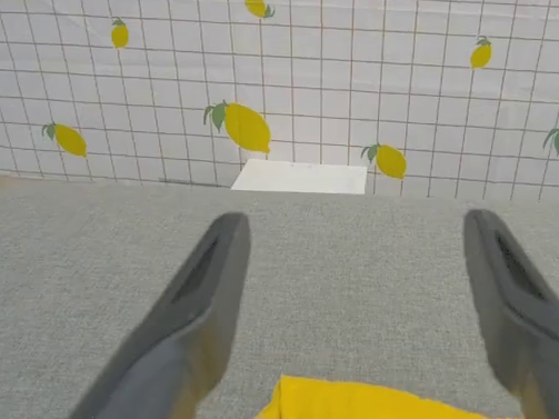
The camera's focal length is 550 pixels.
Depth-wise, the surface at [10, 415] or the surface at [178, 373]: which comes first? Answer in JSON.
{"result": "surface at [178, 373]"}

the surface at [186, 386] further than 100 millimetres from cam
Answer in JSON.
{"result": false}

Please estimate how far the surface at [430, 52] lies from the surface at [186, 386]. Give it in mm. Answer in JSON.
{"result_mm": 846}

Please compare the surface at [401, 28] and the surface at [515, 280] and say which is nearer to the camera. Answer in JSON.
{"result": "surface at [515, 280]"}

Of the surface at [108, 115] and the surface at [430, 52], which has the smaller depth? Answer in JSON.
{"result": "surface at [430, 52]"}

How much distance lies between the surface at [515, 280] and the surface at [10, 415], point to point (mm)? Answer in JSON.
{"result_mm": 265}

